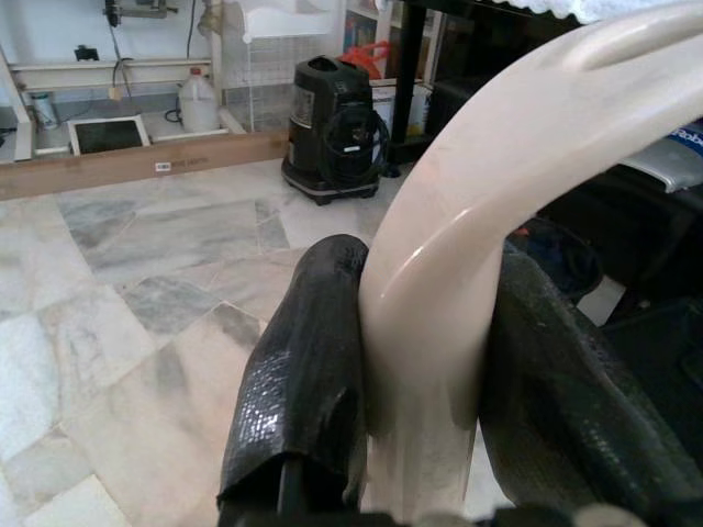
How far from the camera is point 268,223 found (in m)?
1.33

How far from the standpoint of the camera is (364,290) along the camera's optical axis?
0.217 feet

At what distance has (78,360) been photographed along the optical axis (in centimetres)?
90.5

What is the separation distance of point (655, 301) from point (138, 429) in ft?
3.39

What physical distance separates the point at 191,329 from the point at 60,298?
33.3cm

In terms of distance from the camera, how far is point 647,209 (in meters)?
0.86

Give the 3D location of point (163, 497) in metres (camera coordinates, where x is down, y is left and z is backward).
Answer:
(0.394, 0.309, -0.721)

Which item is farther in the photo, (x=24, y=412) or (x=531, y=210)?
(x=24, y=412)

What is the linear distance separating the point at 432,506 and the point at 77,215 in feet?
4.79

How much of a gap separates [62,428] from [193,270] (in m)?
0.45

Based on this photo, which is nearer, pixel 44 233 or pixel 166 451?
pixel 166 451

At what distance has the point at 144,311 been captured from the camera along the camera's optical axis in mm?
1017

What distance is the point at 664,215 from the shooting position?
845 mm

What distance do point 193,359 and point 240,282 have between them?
0.25m

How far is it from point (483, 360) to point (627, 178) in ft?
3.11

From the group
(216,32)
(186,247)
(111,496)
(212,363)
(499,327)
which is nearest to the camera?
(499,327)

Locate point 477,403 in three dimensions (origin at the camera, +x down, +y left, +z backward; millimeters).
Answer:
(25, -21, -75)

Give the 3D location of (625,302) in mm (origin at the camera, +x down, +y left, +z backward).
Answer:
(106, -619, -1012)

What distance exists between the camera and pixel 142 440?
78.9 centimetres

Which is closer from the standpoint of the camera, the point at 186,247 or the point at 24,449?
the point at 24,449

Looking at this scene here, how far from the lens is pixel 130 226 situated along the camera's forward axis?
49.90 inches

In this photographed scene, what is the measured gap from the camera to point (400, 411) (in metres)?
0.07

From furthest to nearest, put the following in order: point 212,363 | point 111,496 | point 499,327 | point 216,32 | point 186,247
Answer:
point 216,32, point 186,247, point 212,363, point 111,496, point 499,327
